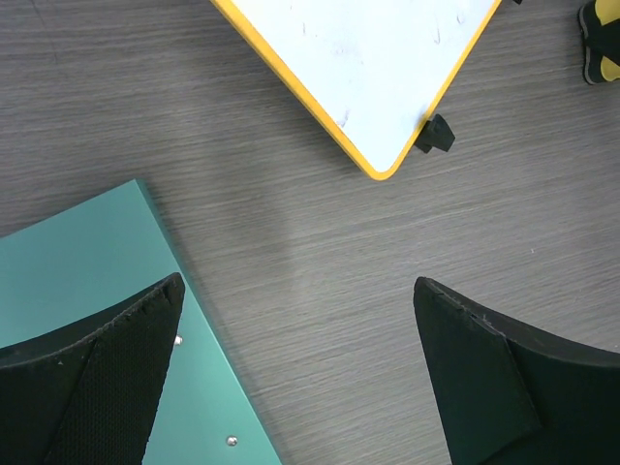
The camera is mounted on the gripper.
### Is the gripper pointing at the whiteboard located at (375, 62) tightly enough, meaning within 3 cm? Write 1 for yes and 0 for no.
0

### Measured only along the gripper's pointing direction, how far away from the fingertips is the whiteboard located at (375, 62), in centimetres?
14.7 cm forward.

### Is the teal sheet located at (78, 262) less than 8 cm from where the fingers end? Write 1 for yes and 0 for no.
0

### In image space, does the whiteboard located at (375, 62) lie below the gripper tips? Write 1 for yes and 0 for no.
0.

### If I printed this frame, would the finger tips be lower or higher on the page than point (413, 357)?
Higher.

